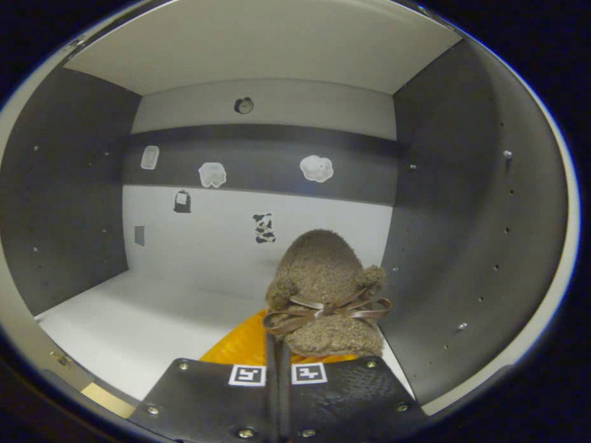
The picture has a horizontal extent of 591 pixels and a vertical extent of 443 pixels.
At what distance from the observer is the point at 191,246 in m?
0.294

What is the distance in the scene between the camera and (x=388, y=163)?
0.276 metres

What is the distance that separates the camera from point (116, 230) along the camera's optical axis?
27.4 cm

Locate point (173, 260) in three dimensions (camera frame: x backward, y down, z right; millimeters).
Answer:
(-298, 76, -209)

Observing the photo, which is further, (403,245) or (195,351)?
(403,245)

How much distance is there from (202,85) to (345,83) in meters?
0.237

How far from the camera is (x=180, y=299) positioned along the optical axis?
0.266 meters

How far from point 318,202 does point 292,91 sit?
20.0 centimetres

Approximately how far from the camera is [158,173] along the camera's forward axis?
0.271 m

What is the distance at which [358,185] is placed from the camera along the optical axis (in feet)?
0.924

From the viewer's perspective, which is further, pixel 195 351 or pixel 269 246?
pixel 269 246

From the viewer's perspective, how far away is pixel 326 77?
240 millimetres

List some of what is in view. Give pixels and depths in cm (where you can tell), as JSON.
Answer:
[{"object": "white shelf", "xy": [140, 324], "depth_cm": 17.7}, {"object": "brown fuzzy shoe", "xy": [322, 277]}]

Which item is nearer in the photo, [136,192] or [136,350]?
[136,350]

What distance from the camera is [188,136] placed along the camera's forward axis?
0.263m

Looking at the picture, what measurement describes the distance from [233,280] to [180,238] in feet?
0.385

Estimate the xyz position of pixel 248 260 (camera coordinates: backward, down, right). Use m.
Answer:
(-0.298, 0.067, -0.071)

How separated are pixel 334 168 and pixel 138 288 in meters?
0.392
